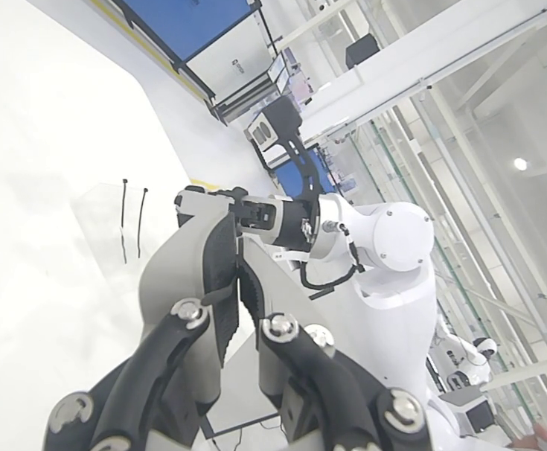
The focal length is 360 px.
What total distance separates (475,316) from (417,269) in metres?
5.368

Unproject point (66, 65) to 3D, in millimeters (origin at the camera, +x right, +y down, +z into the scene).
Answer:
(-290, -227, 455)

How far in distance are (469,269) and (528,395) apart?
66.70 inches

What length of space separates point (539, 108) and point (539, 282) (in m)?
2.124

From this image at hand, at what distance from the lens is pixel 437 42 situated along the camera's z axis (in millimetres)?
2761

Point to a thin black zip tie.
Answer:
[219,296]

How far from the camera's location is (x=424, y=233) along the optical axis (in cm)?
37.0

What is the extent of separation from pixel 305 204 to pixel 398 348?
19.1 centimetres

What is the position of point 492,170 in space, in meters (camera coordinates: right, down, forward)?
(2.509, -0.641, 4.286)

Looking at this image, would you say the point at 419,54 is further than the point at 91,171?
Yes

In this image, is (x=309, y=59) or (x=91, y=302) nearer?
(x=91, y=302)

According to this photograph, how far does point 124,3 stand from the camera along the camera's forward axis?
226.1 cm

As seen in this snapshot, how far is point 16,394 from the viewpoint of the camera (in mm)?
212

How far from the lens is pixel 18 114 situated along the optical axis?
1.084ft

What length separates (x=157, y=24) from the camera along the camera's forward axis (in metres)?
2.546

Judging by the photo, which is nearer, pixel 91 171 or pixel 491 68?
pixel 91 171

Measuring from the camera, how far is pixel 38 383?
0.230 metres

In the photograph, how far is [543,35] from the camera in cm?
295.0
